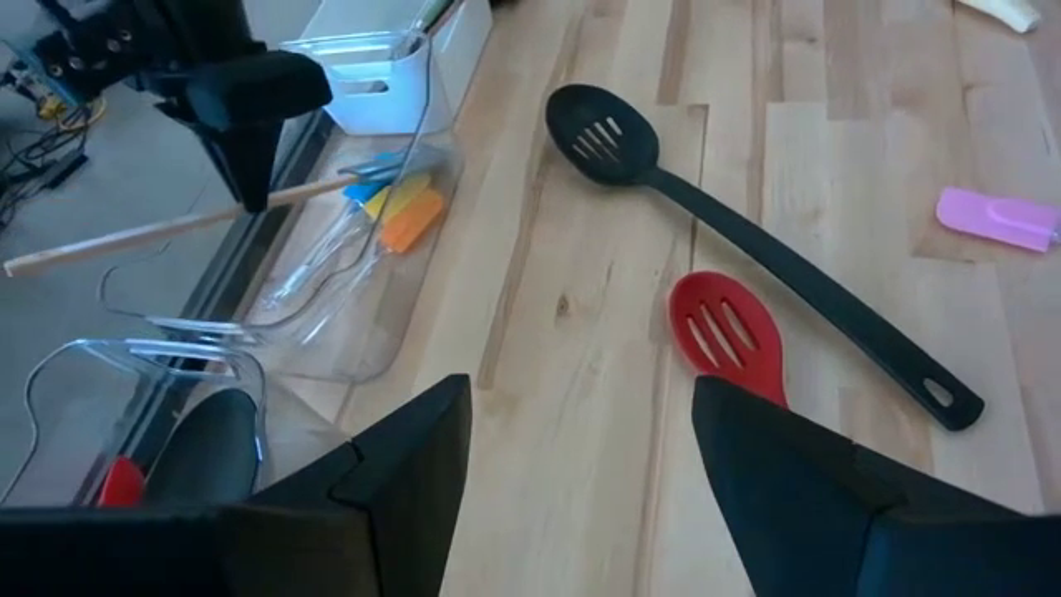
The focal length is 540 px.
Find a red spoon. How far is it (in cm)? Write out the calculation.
Pixel: (723, 325)
Edges: (671, 306), (781, 352)
Apparent span = √((781 − 671)² + (352 − 306)²) = 119 px
Physical span ≈ 6.8 cm
Depth = focal length × physical span / apparent span = 540 × 6.8 / 119 = 30.9 cm
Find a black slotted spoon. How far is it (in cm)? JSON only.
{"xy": [605, 138], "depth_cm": 43.1}
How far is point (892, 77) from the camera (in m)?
0.406
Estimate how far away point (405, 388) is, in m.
0.368
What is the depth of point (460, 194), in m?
0.449
